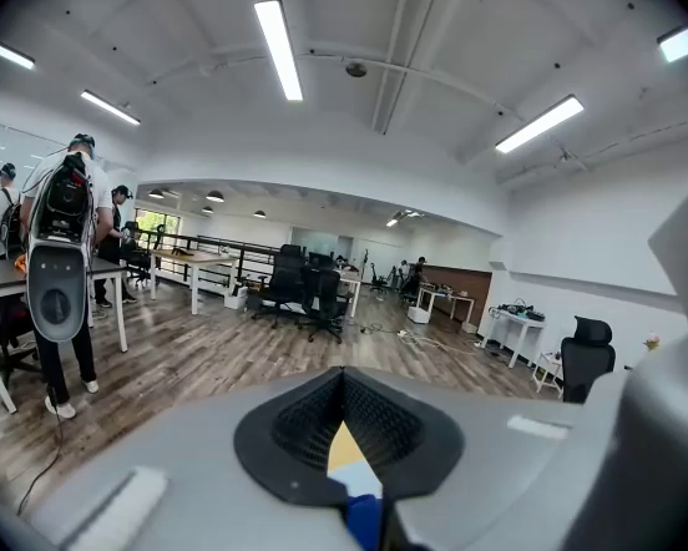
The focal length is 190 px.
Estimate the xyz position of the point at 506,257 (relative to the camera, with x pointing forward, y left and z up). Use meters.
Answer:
(3.089, -3.256, 0.360)

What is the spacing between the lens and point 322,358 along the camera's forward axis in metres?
1.935

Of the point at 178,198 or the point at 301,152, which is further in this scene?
the point at 178,198

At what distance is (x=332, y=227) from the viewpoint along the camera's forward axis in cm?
502.2

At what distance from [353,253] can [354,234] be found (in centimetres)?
51.4

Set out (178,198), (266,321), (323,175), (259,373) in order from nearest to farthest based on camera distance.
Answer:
1. (259,373)
2. (266,321)
3. (323,175)
4. (178,198)

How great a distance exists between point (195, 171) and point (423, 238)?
18.757ft

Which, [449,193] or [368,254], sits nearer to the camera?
[449,193]

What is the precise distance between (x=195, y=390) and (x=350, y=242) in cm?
461.7

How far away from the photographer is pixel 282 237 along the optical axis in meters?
5.032

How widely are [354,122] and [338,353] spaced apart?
12.084 ft

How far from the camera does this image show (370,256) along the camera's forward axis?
517.4cm

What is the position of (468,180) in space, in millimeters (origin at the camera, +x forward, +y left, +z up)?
(2961, -2341, 1798)

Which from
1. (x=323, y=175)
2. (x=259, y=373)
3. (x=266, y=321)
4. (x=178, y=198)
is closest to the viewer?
(x=259, y=373)

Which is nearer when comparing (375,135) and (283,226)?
(375,135)

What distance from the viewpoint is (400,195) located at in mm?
2959

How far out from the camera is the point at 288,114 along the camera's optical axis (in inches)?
106.83

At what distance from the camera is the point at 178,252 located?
7.220 ft

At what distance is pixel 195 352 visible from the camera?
143.7 centimetres

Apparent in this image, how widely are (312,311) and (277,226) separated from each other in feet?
11.662

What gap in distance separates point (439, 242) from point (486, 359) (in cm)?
358.2

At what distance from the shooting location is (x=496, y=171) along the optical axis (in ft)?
9.500

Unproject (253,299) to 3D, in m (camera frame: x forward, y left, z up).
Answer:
(2.873, 1.468, -0.398)
